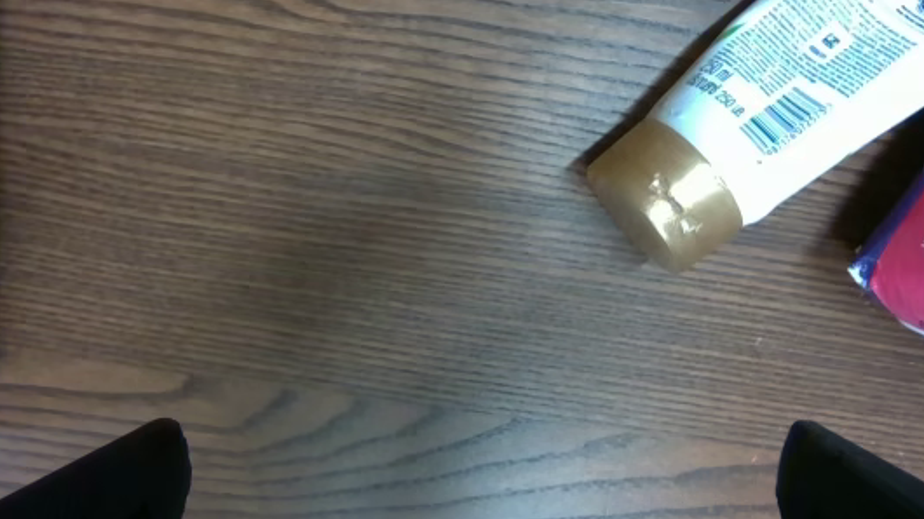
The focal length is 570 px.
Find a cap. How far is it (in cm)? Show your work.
Position in the image: (659, 188)
Opposite edges: (621, 139), (710, 253)
Span in the image = √((710 - 621)² + (253 - 139)²) = 145 px
Actual span ≈ 4.5 cm
Depth = focal length × actual span / span in the image = 570 × 4.5 / 145 = 17.7 cm
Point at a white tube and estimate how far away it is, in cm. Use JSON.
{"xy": [896, 9], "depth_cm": 17.0}
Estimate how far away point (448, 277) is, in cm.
22.4
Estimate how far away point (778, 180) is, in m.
0.170
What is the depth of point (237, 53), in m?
0.212
